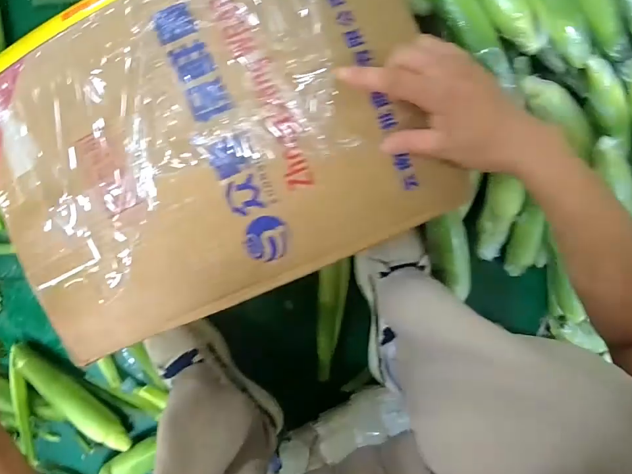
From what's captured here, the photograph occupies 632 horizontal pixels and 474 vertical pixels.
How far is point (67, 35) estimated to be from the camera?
11.13 inches

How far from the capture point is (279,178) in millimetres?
345

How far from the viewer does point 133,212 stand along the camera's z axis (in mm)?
321

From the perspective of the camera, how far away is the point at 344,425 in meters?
0.57

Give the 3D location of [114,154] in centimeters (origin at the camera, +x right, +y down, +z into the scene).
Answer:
(-16.6, -7.0, 30.3)

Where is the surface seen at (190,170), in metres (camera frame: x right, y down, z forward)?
(-0.105, -0.057, 0.327)

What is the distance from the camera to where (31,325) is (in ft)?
1.72

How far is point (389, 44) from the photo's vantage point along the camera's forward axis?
331mm

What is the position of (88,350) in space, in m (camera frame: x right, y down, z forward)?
(-0.217, 0.110, 0.336)

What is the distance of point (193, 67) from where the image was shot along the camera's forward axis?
12.12 inches

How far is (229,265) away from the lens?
0.35 m

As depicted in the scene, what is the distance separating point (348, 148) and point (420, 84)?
0.09 meters

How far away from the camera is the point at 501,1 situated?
0.38m
